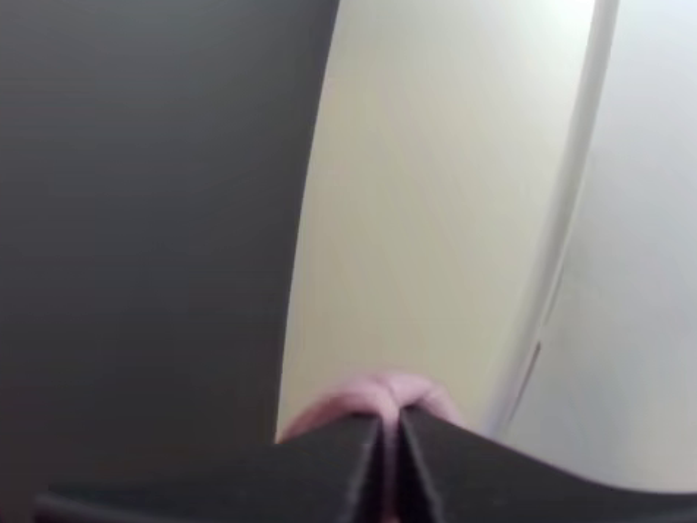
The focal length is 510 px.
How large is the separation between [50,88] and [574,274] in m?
0.76

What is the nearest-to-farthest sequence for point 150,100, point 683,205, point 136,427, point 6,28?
point 683,205 → point 6,28 → point 150,100 → point 136,427

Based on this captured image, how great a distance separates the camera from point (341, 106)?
0.92 metres

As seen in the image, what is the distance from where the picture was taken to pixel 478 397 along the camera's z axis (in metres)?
0.70

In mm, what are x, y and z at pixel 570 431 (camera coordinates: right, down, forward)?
(292, 224, 596)

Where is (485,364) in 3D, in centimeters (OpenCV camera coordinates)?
(19.4, 14.6, 69.2)

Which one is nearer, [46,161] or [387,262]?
[46,161]

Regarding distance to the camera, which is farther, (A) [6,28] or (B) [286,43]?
(B) [286,43]

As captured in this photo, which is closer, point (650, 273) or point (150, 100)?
point (650, 273)

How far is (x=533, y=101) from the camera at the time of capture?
0.60 metres

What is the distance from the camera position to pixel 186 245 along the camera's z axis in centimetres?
87.9

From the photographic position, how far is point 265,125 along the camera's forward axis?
35.15 inches

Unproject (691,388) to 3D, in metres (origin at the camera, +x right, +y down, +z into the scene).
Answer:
(0.386, 0.141, 0.462)

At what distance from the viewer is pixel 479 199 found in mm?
686

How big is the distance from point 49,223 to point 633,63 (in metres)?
0.83

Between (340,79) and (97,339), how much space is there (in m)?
0.65

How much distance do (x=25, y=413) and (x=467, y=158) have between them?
0.85 metres

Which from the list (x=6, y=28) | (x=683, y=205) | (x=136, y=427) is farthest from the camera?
(x=136, y=427)

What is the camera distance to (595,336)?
0.56 meters

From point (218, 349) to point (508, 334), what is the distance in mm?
612

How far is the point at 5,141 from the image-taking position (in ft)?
1.94

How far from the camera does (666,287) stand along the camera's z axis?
1.595 ft

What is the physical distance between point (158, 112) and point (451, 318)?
1.845 feet
